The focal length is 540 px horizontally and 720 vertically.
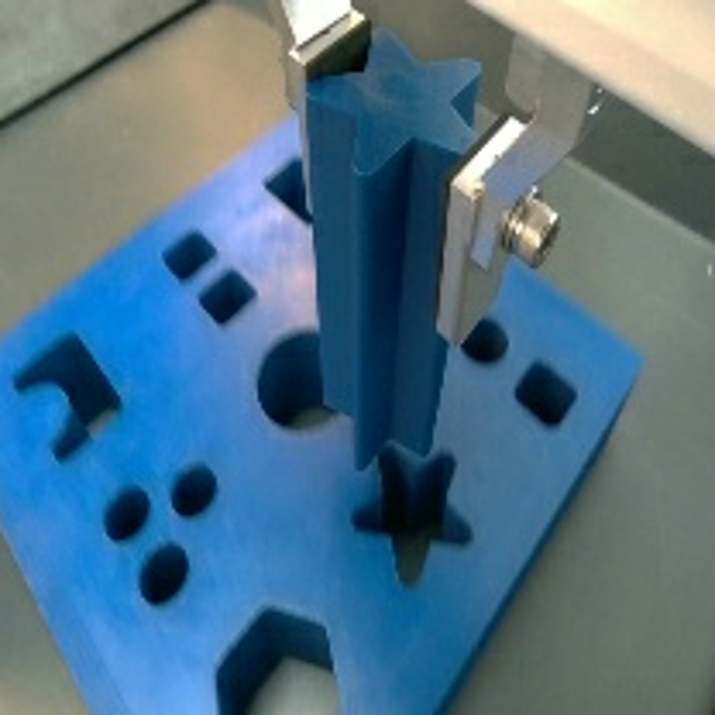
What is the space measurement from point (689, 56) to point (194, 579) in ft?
0.636

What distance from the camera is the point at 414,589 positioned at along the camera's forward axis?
0.648 feet

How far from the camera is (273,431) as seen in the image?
232 millimetres

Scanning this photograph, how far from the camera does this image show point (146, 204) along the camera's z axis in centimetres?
38.5

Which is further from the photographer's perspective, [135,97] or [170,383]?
[135,97]

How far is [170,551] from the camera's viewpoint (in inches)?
8.32

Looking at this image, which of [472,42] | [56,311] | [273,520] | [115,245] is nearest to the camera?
[273,520]

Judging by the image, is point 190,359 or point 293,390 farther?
point 293,390

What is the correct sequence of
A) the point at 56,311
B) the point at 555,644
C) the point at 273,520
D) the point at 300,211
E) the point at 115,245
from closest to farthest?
the point at 273,520 < the point at 555,644 < the point at 56,311 < the point at 300,211 < the point at 115,245

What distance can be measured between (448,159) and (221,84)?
39.7 cm

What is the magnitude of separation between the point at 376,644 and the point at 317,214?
11.8cm

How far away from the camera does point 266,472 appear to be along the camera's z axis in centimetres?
22.3

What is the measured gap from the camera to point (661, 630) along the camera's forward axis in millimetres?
237

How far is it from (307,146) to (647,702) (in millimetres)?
223

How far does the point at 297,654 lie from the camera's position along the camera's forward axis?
8.99 inches

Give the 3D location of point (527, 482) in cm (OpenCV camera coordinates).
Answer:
(6.9, 3.8, 21.6)

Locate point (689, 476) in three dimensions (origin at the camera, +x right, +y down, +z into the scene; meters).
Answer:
(0.172, 0.046, 0.272)

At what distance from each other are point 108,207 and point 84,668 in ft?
0.875

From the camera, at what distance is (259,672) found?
0.222 meters

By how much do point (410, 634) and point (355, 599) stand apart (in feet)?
0.072

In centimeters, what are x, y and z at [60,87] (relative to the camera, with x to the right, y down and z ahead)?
(-25.4, -17.3, 45.8)

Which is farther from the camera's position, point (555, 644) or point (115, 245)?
point (115, 245)

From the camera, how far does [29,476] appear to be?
0.226 meters
